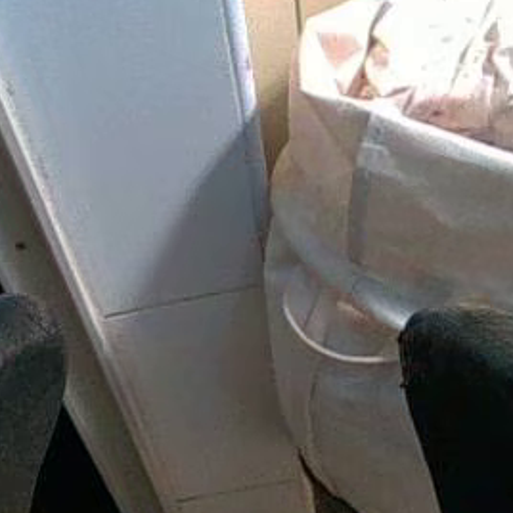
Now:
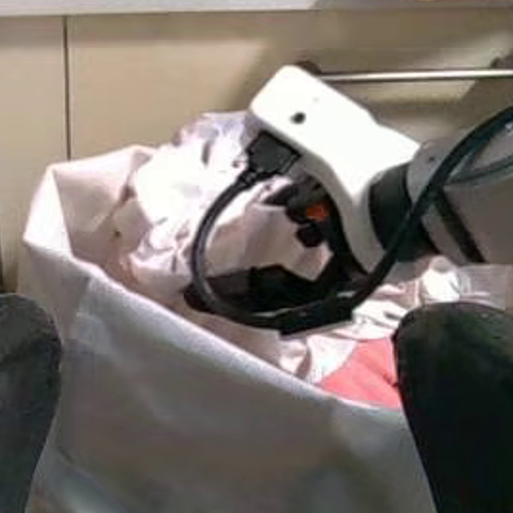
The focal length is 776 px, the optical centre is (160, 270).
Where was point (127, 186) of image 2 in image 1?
[373, 29]
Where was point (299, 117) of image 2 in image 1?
moved
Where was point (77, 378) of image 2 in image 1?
[365, 198]
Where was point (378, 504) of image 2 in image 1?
out of view
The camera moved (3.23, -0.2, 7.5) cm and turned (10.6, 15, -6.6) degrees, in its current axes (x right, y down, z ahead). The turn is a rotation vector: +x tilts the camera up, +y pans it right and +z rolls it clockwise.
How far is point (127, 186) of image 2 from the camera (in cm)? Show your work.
Match in image 1: (373, 29)
Lens distortion: small
Corrected for the turn = (373, 29) rotated by (-10.6, -15, 6.6) degrees = (177, 199)
Parallax in x = 177 - 127 = 50 px
Pixels from centre = 177 - 160 = 17 px
Depth = (focal length × move right - pixels from centre × move ahead) / parallax = (776 × 3.23 - 17 × 7.5) / 50 = (2506.48 - 127.5) / 50 = 2378.98 / 50 = 47.6 cm
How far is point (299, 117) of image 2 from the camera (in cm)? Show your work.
Match in image 1: it moved, so can't triangulate
Depth ≈ 36.0 cm
